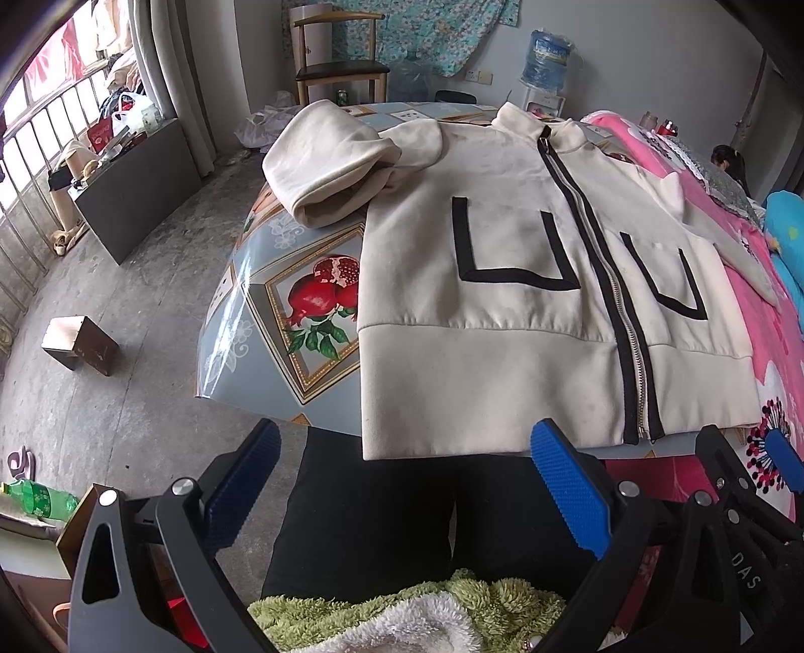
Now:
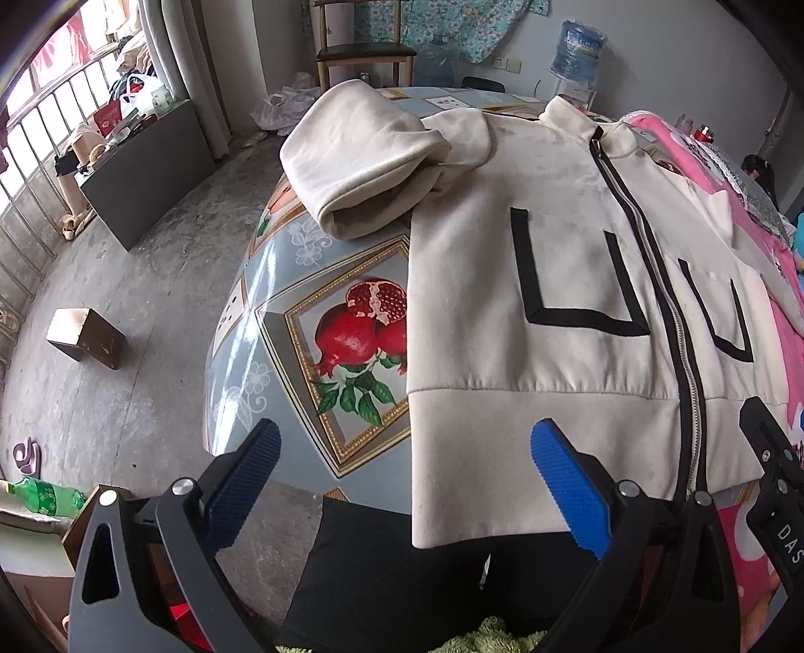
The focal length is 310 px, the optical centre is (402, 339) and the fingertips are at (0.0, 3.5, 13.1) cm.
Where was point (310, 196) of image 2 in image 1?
[286, 196]
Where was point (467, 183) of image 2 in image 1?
[415, 180]
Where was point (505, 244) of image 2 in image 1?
[445, 224]
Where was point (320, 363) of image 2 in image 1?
[291, 317]
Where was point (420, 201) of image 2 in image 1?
[375, 195]
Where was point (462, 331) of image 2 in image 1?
[401, 285]
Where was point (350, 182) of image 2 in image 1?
[317, 182]
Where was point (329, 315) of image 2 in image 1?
[299, 283]
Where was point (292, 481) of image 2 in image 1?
[264, 411]
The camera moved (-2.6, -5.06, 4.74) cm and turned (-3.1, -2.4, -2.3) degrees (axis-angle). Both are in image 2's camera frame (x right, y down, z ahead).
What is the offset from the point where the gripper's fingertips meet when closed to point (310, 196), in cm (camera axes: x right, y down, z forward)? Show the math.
Same point in image 1: (286, 196)
Lens distortion: too large to triangulate
Estimated depth ~ 23.2 cm
Right of the camera ~ -7.7 cm
Down from the camera ~ -12.0 cm
From the fingertips = (right, down, depth) - fingertips = (-7.7, -12.0, 23.2) - (0.0, 3.5, 13.1) = (-7.7, -15.5, 10.1) cm
Between the fingers? no
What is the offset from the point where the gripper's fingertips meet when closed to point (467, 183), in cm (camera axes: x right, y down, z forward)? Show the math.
Same point in image 1: (415, 180)
Lens distortion: too large to triangulate
Estimated depth ~ 26.5 cm
Right of the camera ~ 6.2 cm
Down from the camera ~ -14.9 cm
From the fingertips = (right, down, depth) - fingertips = (6.2, -14.9, 26.5) - (0.0, 3.5, 13.1) = (6.2, -18.4, 13.4) cm
Between the fingers? no
